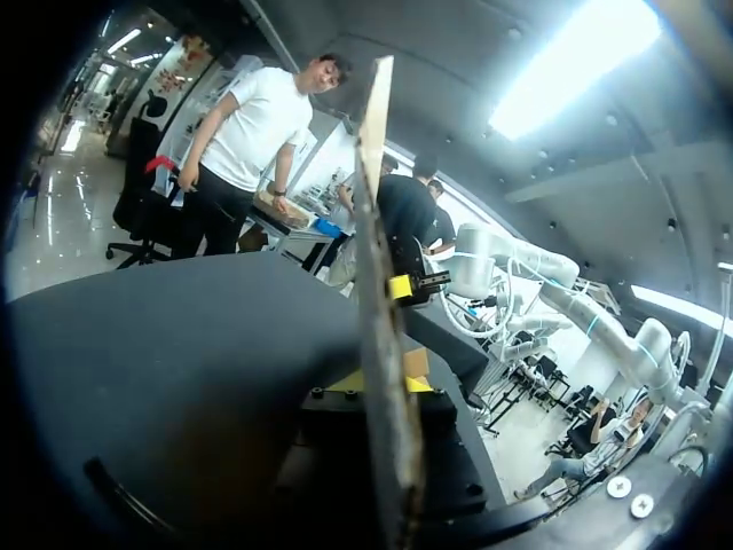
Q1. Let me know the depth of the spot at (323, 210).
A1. 403.8cm

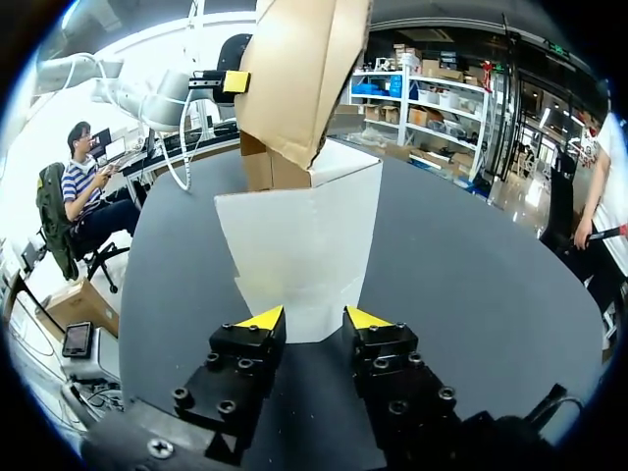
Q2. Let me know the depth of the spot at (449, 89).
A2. 170.8cm

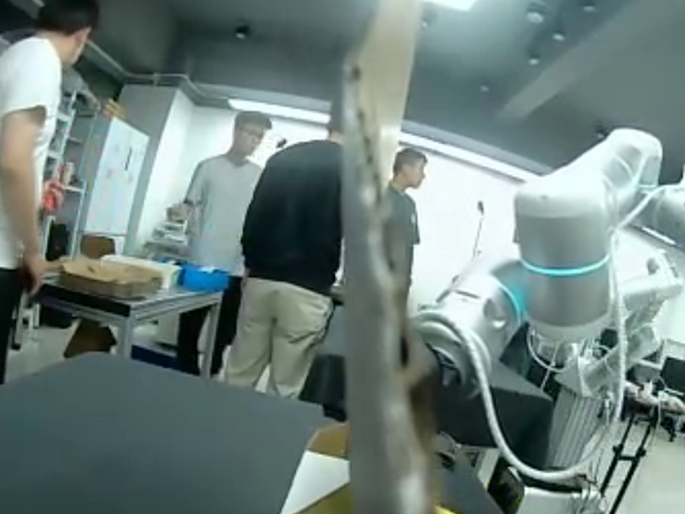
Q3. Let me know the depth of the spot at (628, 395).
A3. 162.9cm

